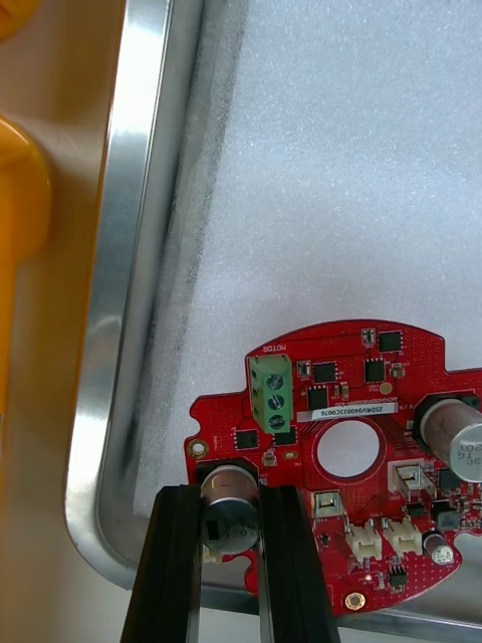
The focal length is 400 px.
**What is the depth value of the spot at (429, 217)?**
13.1 cm

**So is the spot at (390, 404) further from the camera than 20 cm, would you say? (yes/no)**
no

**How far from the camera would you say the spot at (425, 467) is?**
11.5 cm

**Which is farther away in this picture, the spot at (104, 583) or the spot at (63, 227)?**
the spot at (104, 583)

